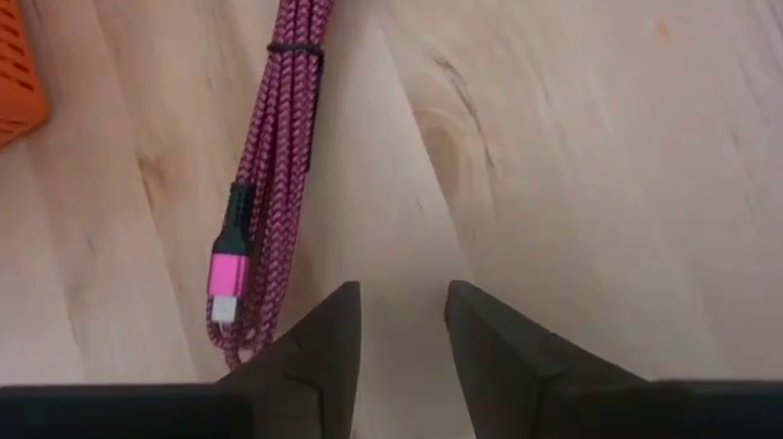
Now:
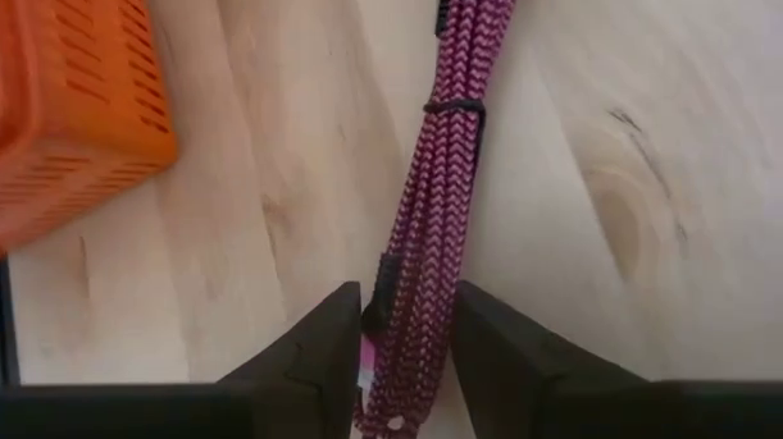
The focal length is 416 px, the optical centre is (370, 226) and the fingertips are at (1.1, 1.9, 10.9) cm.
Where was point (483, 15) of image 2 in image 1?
out of view
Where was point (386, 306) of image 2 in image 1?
[244, 238]
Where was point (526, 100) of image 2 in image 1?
[368, 53]
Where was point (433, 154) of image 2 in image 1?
[279, 90]
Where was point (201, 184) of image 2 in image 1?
[76, 142]
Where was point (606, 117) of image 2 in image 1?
[433, 65]
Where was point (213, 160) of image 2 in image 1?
[85, 117]
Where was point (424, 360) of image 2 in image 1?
[277, 270]
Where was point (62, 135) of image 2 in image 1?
out of view
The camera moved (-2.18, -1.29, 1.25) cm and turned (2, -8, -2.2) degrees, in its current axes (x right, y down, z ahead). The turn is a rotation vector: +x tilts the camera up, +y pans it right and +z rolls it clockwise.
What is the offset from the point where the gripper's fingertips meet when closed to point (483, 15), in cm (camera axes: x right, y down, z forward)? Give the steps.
In image 1: out of view, so can't triangulate
Depth by eye ≈ 9.5 cm
Right of the camera = (x − centre x) × depth / focal length = (483 − 370) × 9.5 / 416 = 2.6 cm
Down from the camera = (y − centre y) × depth / focal length = (15 − 226) × 9.5 / 416 = -4.8 cm
Offset = (right, down, depth) − fingertips = (2.6, -4.8, 9.5) − (1.1, 1.9, 10.9) = (1.5, -6.7, -1.4) cm
Between the fingers? no
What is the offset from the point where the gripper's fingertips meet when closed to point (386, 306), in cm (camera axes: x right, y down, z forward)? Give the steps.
In image 1: (244, 238)
Lens distortion: small
With the camera's turn undone = (244, 238) rotated by (-2, 8, 2.2) degrees = (304, 248)
Disparity in x = 304 − 386 = -82 px
Pixels from centre = 304 − 370 = -66 px
Depth = (focal length × move right − pixels from centre × move ahead) / disparity = (416 × (-2.18) − (-66) × 1.25) / (-82) = (-906.88 − (-82.5)) / (-82) = -824.38 / (-82) = 10.1 cm
Right of the camera = (x − centre x) × depth / focal length = (386 − 370) × 10.1 / 416 = 0.4 cm
Down from the camera = (y − centre y) × depth / focal length = (306 − 226) × 10.1 / 416 = 1.9 cm
Offset = (right, down, depth) − fingertips = (0.4, 1.9, 10.1) − (1.1, 1.9, 10.9) = (-0.7, 0.0, -0.8) cm
Between the fingers? yes
